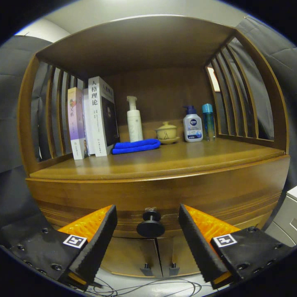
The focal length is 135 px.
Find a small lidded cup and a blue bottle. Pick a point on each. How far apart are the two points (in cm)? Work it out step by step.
Small lidded cup: at (166, 132), depth ≈ 41.5 cm
Blue bottle: at (208, 117), depth ≈ 40.7 cm
Difference across the image ≈ 15.7 cm
Depth difference = 41.5 - 40.7 = 0.8 cm
Distance = √(difference across the image² + depth difference²) = √(15.7² + 0.8²) = 15.7 cm
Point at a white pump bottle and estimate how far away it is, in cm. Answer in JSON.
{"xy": [134, 119], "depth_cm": 40.5}
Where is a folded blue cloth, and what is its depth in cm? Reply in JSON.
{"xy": [135, 146], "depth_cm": 35.5}
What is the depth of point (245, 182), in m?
0.166
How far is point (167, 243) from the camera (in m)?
0.196
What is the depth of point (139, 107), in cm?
49.4
